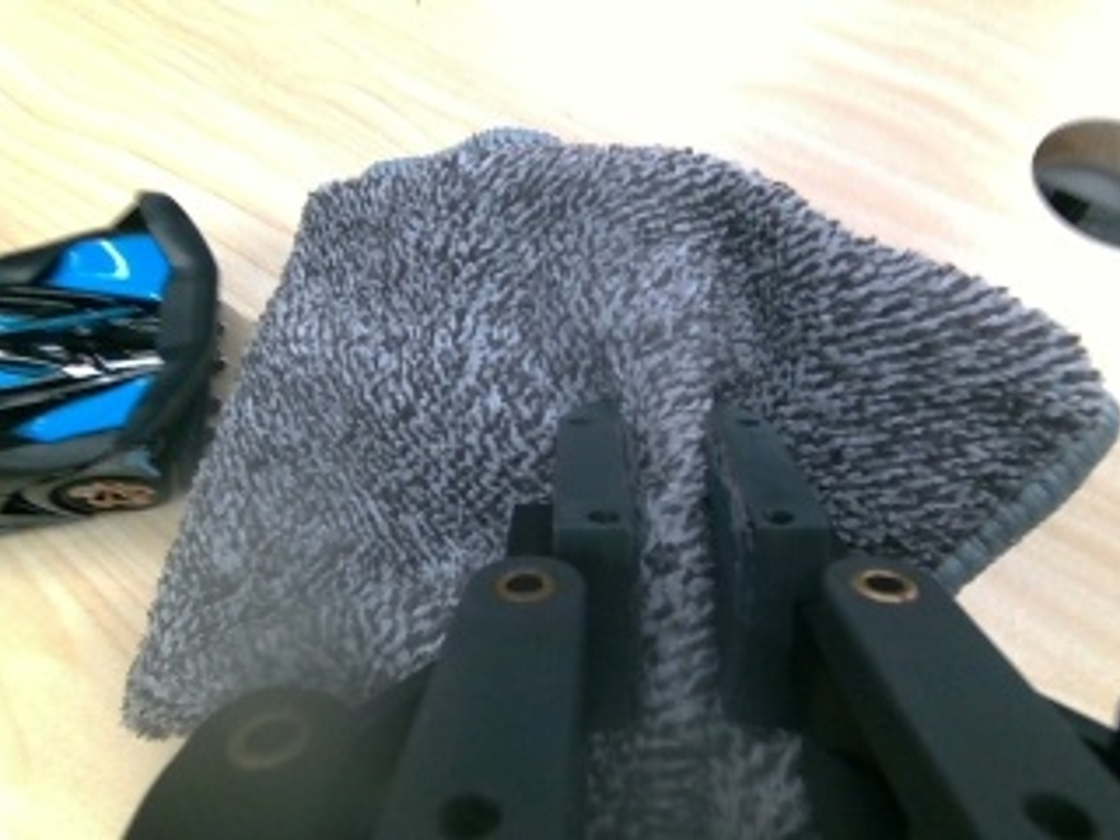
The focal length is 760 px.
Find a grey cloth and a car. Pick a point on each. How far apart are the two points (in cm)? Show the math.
Grey cloth: at (551, 330), depth ~ 12.8 cm
Car: at (15, 376), depth ~ 16.5 cm
Gap across the image ~ 11.9 cm
Depth gap = 16.5 - 12.8 = 3.7 cm
Total distance = sqrt(gap across the image**2 + depth gap**2) = sqrt(11.9**2 + 3.7**2) = 12.5 cm
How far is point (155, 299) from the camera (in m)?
0.176
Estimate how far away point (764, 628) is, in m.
0.078
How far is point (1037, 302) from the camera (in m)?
0.200
